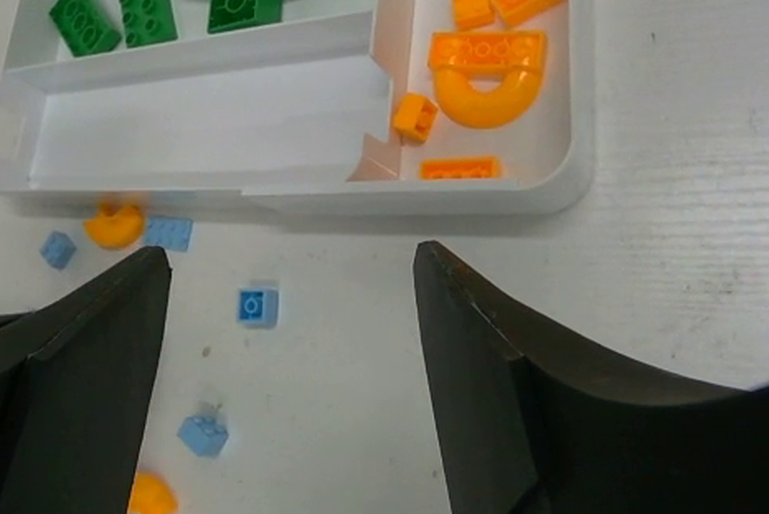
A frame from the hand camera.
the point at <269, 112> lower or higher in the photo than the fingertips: higher
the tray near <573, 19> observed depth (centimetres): 23.6
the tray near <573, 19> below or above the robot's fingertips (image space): above
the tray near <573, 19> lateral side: right
